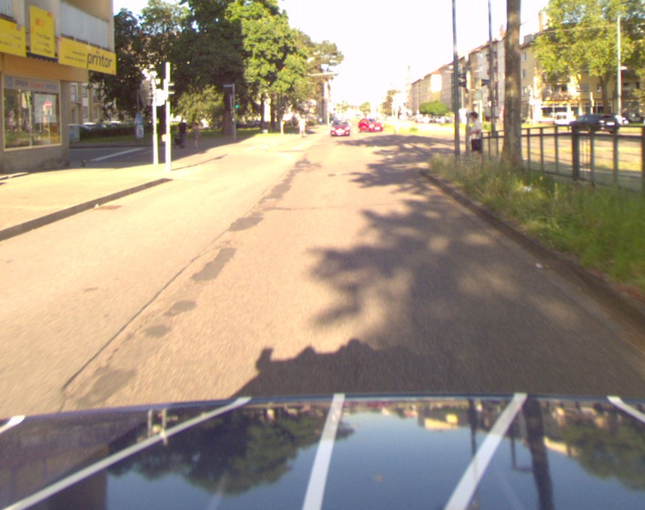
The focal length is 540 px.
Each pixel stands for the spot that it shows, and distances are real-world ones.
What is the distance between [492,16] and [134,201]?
9.66 metres

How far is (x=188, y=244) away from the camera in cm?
769

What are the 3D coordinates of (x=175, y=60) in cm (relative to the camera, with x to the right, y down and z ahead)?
(-1087, -1433, 3808)

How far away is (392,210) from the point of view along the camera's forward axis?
31.6 feet

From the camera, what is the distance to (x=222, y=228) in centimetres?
867

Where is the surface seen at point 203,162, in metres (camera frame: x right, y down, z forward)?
(-4.86, -3.86, 22.17)

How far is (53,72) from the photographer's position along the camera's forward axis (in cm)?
1678

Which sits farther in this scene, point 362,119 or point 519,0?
point 362,119

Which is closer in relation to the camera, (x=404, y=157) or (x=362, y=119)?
(x=404, y=157)

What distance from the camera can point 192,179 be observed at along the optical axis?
16.1 meters

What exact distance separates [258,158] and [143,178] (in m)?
7.91

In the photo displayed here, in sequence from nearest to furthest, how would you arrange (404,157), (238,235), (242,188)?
1. (238,235)
2. (242,188)
3. (404,157)

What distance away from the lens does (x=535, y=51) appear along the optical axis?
71669mm

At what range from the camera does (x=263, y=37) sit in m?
38.4

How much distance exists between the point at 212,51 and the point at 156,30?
10.7 metres

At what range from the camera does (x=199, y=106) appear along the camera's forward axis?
67643 millimetres

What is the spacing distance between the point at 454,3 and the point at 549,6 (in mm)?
68130

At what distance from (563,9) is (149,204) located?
71325mm

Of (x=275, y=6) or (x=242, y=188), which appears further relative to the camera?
(x=275, y=6)

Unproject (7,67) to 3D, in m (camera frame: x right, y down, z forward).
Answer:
(-8.70, -5.15, 14.35)

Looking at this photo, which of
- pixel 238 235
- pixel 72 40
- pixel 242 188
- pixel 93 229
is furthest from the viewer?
pixel 72 40

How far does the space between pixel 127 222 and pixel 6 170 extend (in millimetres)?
8322

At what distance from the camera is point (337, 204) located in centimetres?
1032
